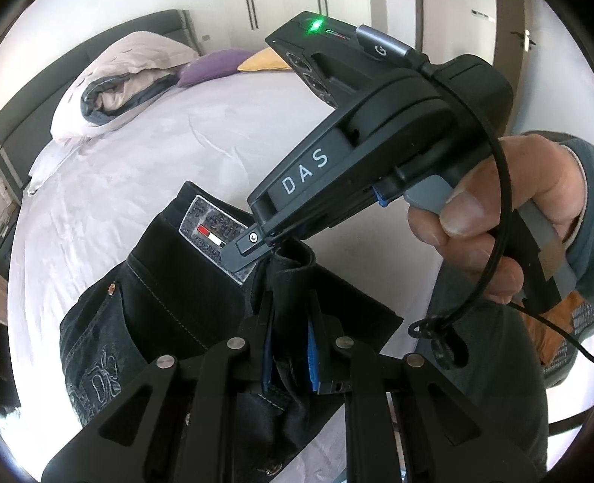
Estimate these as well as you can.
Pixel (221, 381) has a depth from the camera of 0.06 m.
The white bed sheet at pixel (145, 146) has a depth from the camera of 0.53 m.
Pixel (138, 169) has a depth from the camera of 0.45 m.
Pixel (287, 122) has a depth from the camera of 0.45 m.
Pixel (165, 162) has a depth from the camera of 0.44 m.
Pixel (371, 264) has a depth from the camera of 0.24 m.
